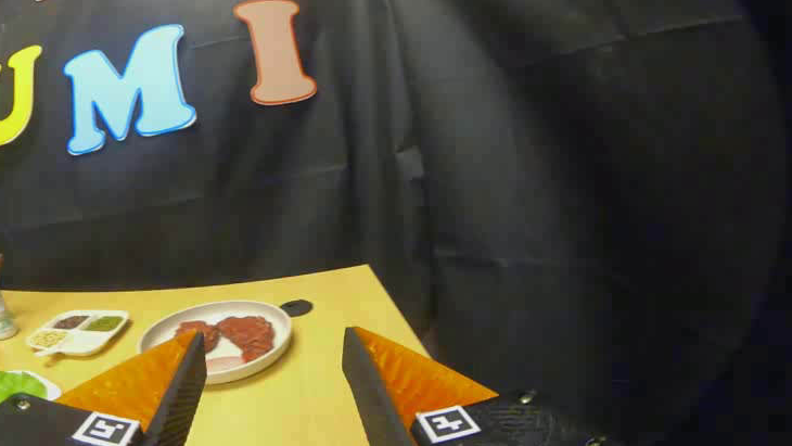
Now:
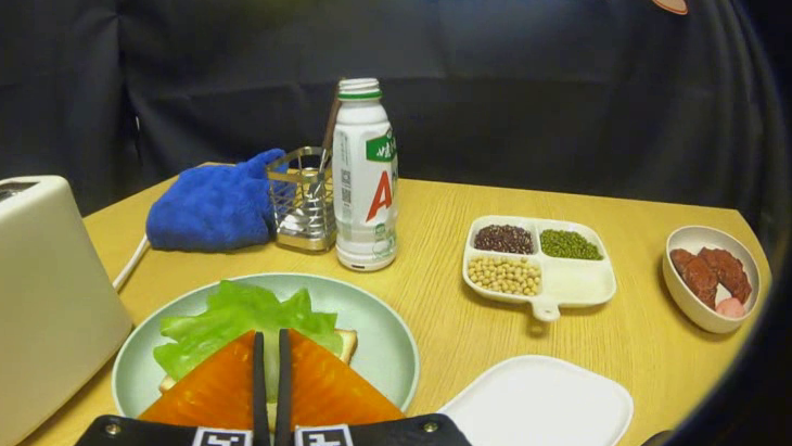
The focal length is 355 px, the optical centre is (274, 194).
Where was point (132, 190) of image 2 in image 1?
hidden
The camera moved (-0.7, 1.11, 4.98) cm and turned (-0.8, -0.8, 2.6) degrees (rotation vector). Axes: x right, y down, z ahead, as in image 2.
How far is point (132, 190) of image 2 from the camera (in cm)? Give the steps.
Same point in image 1: hidden, so can't triangulate
Depth ≈ 110.5 cm
